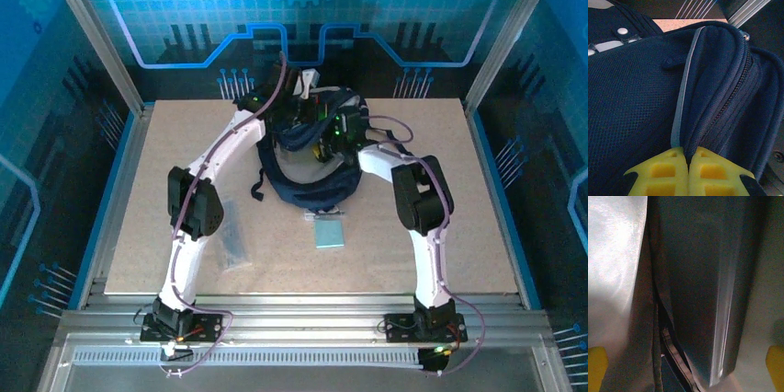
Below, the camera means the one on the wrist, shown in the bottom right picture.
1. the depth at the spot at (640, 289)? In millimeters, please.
about 126 mm
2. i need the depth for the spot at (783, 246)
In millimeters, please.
about 75 mm
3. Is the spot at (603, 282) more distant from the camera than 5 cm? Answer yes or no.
yes
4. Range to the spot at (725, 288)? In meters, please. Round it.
about 0.09 m
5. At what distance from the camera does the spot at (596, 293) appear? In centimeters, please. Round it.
about 10 cm
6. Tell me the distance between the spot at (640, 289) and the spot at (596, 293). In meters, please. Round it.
about 0.03 m
